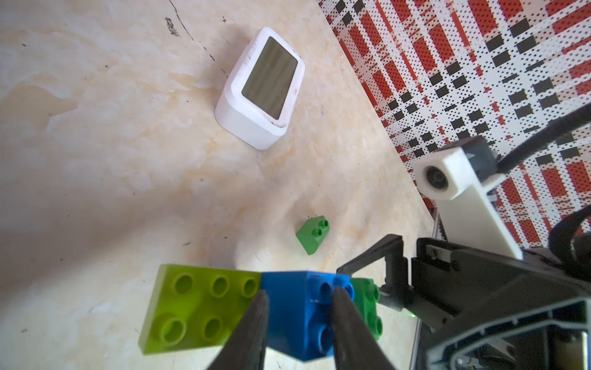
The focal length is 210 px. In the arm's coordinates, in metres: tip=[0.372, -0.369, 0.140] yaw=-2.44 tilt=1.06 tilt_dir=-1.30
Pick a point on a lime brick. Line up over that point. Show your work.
Lime brick: pixel (198, 307)
Spot straight below the gripper: (298, 300)
Error right in the picture ≈ -0.037 m
Error up in the picture ≈ -0.003 m
Picture right, in the arm's axes = (cos(yaw), sin(yaw)) = (cos(-2.44), sin(-2.44)) = (-0.764, -0.645)
Picture up, in the arm's axes = (-sin(yaw), cos(yaw)) = (0.645, -0.764)
Move = error right × picture right + error up × picture up = -0.037 × (-0.764, -0.645) + (-0.003) × (0.645, -0.764) = (0.026, 0.026) m
Goal = tip + move = (0.372, -0.369) + (0.026, 0.026) = (0.398, -0.343) m
Length of the move = √(0.026² + 0.026²) = 0.037 m
Lined up before the move (within 0.02 m)? 0.037 ≥ 0.02, so no
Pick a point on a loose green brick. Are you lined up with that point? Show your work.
Loose green brick: pixel (313, 235)
Spot straight below the gripper: (298, 300)
Error right in the picture ≈ 0.095 m
Error up in the picture ≈ 0.057 m
Picture right, in the arm's axes = (cos(yaw), sin(yaw)) = (cos(-2.44), sin(-2.44)) = (-0.764, -0.645)
Picture up, in the arm's axes = (-sin(yaw), cos(yaw)) = (0.645, -0.764)
Move = error right × picture right + error up × picture up = 0.095 × (-0.764, -0.645) + 0.057 × (0.645, -0.764) = (-0.036, -0.105) m
Goal = tip + move = (0.372, -0.369) + (-0.036, -0.105) = (0.336, -0.474) m
Length of the move = √((-0.036)² + (-0.105)²) = 0.111 m
Lined up (within 0.02 m)? 0.111 ≥ 0.02, so no
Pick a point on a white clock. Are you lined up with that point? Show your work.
White clock: pixel (262, 89)
Spot straight below the gripper: (298, 300)
Error right in the picture ≈ 0.003 m
Error up in the picture ≈ 0.189 m
Picture right, in the arm's axes = (cos(yaw), sin(yaw)) = (cos(-2.44), sin(-2.44)) = (-0.764, -0.645)
Picture up, in the arm's axes = (-sin(yaw), cos(yaw)) = (0.645, -0.764)
Move = error right × picture right + error up × picture up = 0.003 × (-0.764, -0.645) + 0.189 × (0.645, -0.764) = (0.120, -0.146) m
Goal = tip + move = (0.372, -0.369) + (0.120, -0.146) = (0.492, -0.515) m
Length of the move = √(0.120² + (-0.146)²) = 0.189 m
Lined up (within 0.02 m)? 0.189 ≥ 0.02, so no
